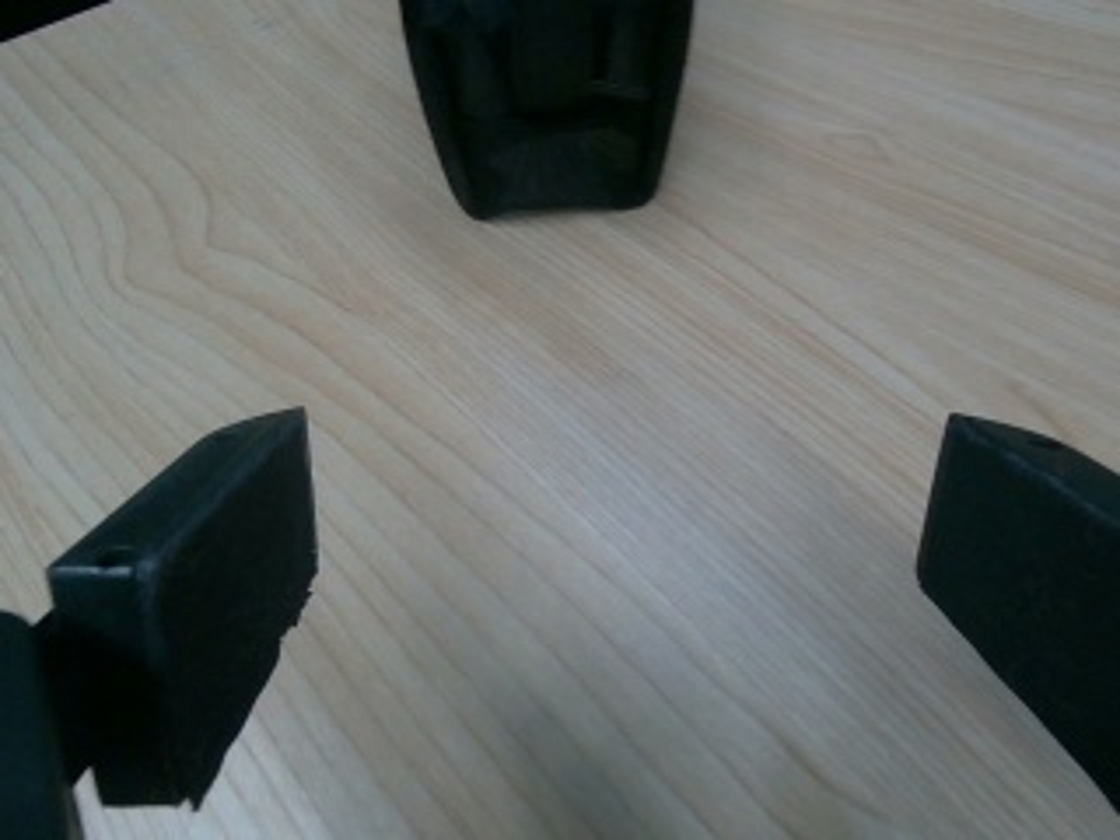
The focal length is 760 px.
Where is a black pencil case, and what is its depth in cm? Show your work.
Pixel: (551, 106)
Edge pixels: (425, 110), (673, 110)
Span in the image = 673 - 425 = 248 px
True span ≈ 6.5 cm
Distance = focal length · true span / span in the image = 760 · 6.5 / 248 = 19.9 cm
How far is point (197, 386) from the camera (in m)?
0.189
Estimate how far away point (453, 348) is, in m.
0.190
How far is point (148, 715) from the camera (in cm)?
6.5
